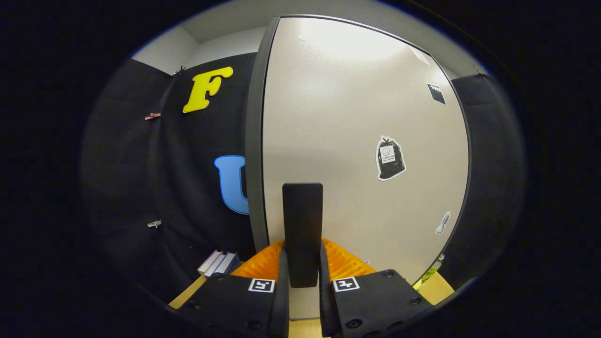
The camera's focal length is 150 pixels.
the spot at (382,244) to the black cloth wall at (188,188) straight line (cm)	76.3
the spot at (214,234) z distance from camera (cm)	58.6
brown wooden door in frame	No.
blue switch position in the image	Not in view.
